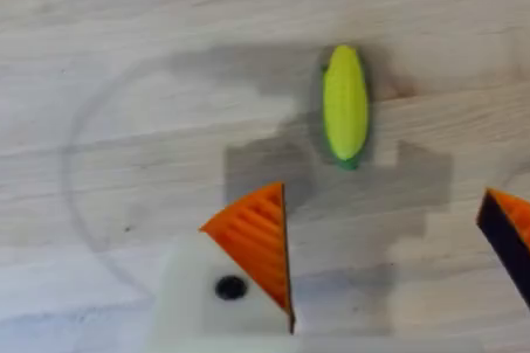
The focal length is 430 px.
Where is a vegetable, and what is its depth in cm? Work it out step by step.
Pixel: (345, 103)
Endpoints: (346, 46), (346, 168)
Size in pixels = 168 − 46 = 122 px
True size ≈ 9.1 cm
Depth = focal length × true size / size in pixels = 430 × 9.1 / 122 = 32.1 cm
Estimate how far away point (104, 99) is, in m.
0.334
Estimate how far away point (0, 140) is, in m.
0.338
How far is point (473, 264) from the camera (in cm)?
36.9
